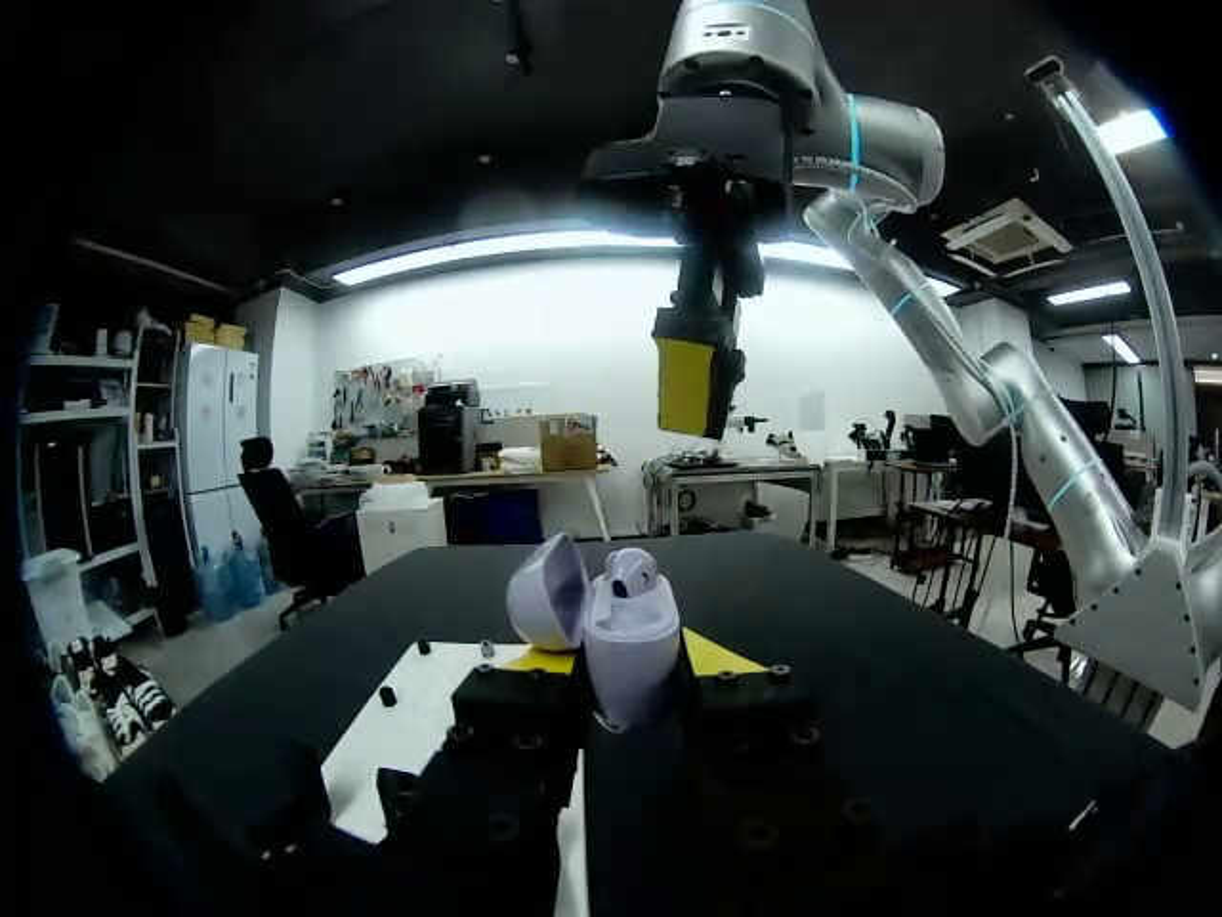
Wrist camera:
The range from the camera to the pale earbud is 4 inches.
